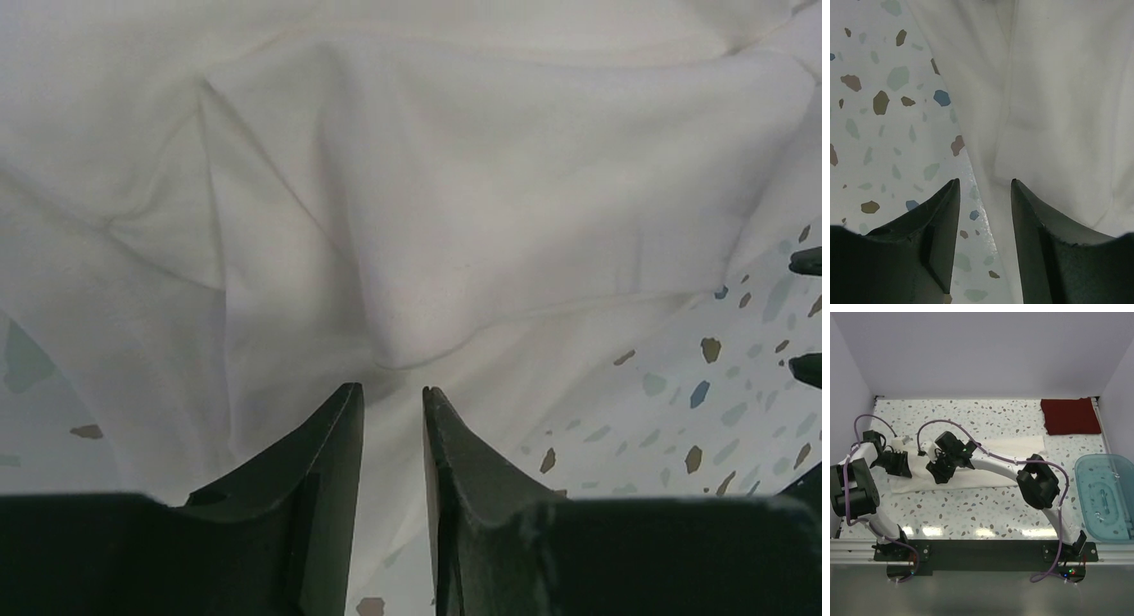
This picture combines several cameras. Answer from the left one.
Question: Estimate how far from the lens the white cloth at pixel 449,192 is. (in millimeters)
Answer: Its depth is about 138 mm.

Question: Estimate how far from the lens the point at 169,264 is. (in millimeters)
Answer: Its depth is about 131 mm.

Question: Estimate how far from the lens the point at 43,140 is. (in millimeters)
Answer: Its depth is about 104 mm.

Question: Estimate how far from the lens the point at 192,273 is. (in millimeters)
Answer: Its depth is about 135 mm.

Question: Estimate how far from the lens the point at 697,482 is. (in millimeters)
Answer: Its depth is about 288 mm.

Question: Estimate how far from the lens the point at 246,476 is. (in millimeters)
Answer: Its depth is about 81 mm.

